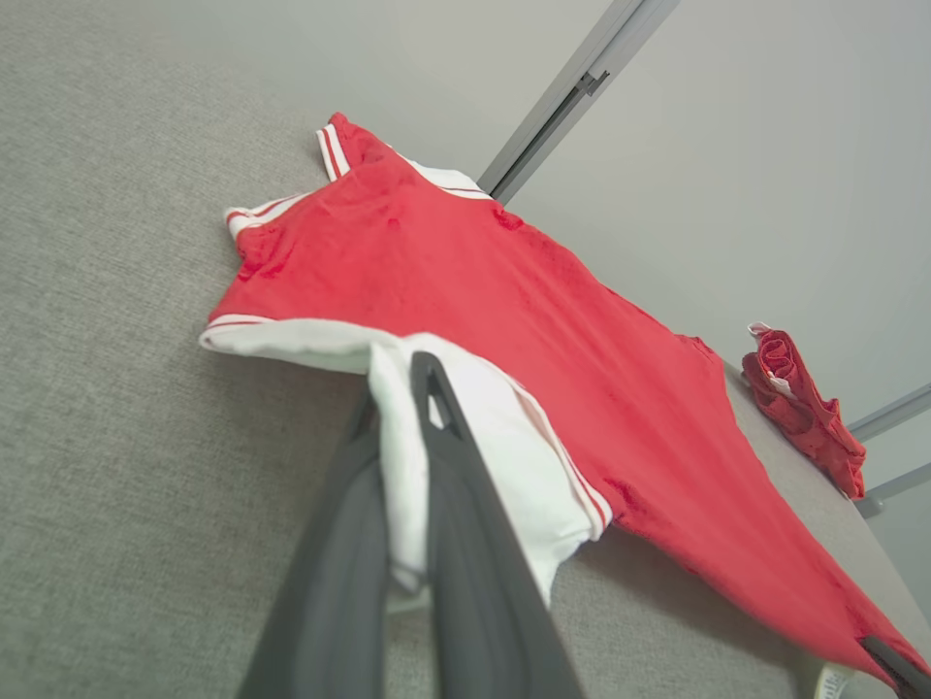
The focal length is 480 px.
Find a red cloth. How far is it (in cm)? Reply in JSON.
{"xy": [804, 414], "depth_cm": 48.8}
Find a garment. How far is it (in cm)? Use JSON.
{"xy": [395, 253], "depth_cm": 26.7}
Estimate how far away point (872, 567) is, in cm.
41.5
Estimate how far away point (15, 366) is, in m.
0.143
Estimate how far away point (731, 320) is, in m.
0.913
